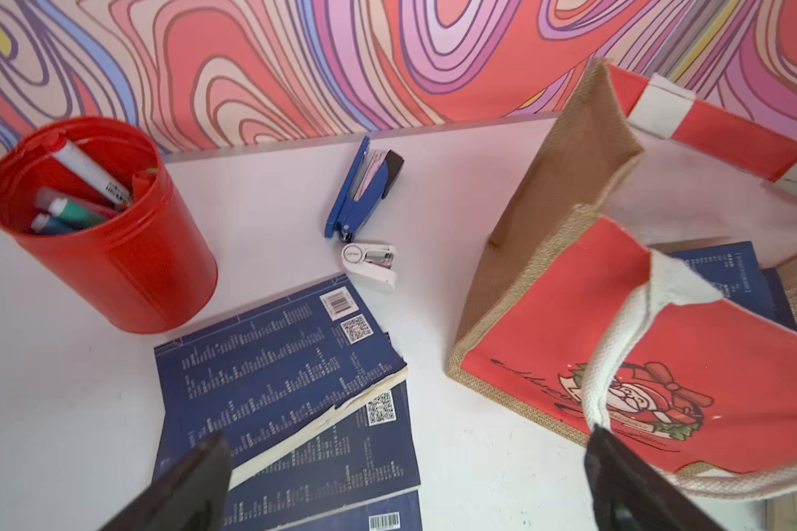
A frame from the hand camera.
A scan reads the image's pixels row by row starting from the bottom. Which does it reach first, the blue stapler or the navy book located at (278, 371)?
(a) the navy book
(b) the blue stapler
a
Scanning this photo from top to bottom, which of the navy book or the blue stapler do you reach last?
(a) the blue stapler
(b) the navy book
b
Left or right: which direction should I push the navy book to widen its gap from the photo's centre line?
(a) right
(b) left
b
